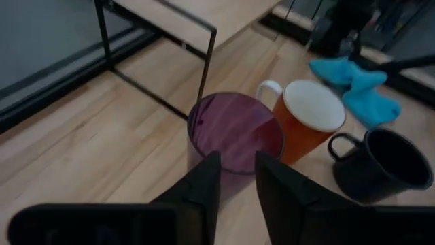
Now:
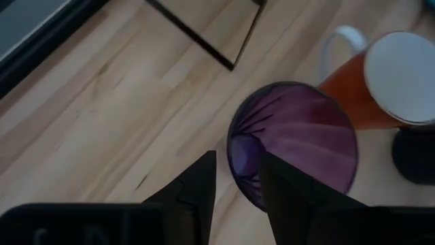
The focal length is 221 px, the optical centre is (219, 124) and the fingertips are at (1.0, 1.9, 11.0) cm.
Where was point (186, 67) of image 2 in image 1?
[154, 122]
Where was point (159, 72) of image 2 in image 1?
[131, 127]
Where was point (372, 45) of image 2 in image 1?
[285, 88]
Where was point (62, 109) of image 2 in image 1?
[34, 158]
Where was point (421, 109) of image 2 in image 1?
[329, 123]
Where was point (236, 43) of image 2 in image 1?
[193, 104]
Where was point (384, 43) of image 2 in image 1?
[292, 87]
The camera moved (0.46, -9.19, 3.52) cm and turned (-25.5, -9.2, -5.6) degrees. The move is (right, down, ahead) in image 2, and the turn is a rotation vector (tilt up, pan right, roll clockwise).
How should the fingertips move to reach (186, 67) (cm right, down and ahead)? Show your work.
In image 1: (154, 122)
Lens distortion: small
Corrected for the turn = (154, 122) rotated by (25.5, 9.2, 5.6) degrees = (192, 13)
Shift in y = 13 - 67 = -54 px
Pixels from centre = 13 - 124 = -111 px
Depth = (focal length · move down - pixels from centre · move ahead) / shift = (221 · (-9.19) - (-111) · 3.52) / (-54) = (-2030.99 - (-390.72)) / (-54) = -1640.27 / (-54) = 30.4 cm
Right of the camera ≈ -4.5 cm
Down from the camera ≈ -8.0 cm
From the fingertips = (right, down, depth) - fingertips = (-4.5, -8.0, 30.4) - (1.0, 1.9, 11.0) = (-5.5, -9.9, 19.4) cm
If I closed now, would that point be between the fingertips? no
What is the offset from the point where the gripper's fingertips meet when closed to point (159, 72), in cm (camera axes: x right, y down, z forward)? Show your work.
In image 1: (131, 127)
Lens distortion: small
Corrected for the turn = (131, 127) rotated by (25.5, 9.2, 5.6) degrees = (169, 17)
Shift in y = 17 - 72 = -55 px
Pixels from centre = 17 - 124 = -107 px
Depth = (focal length · move down - pixels from centre · move ahead) / shift = (221 · (-9.19) - (-107) · 3.52) / (-55) = (-2030.99 - (-376.64)) / (-55) = -1654.35 / (-55) = 30.1 cm
Right of the camera = (x - centre x) · depth / focal length = (159 - 219) · 30.1 / 221 = -8.2 cm
Down from the camera = (y - centre y) · depth / focal length = (72 - 124) · 30.1 / 221 = -7.1 cm
From the fingertips = (right, down, depth) - fingertips = (-8.2, -7.1, 30.1) - (1.0, 1.9, 11.0) = (-9.2, -9.0, 19.1) cm
If I closed now, would that point be between the fingertips? no
